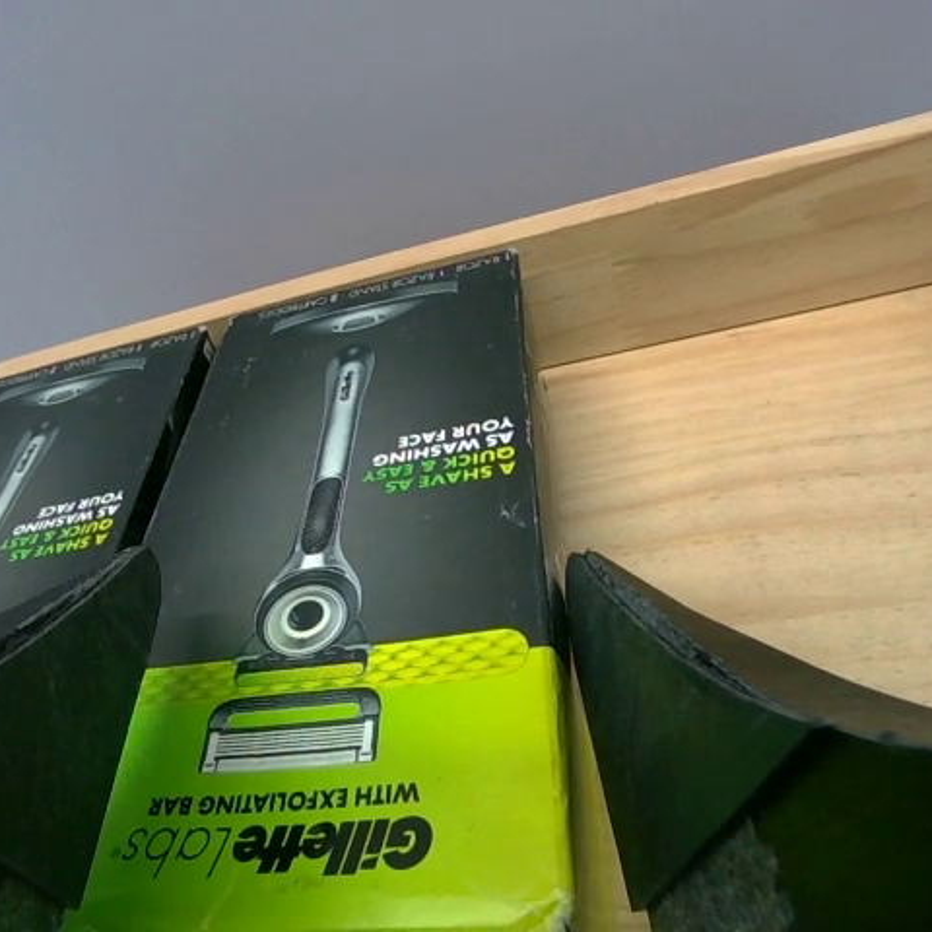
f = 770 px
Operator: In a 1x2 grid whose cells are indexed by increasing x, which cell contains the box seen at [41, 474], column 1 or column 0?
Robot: Column 0.
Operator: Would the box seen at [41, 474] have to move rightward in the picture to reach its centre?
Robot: Yes.
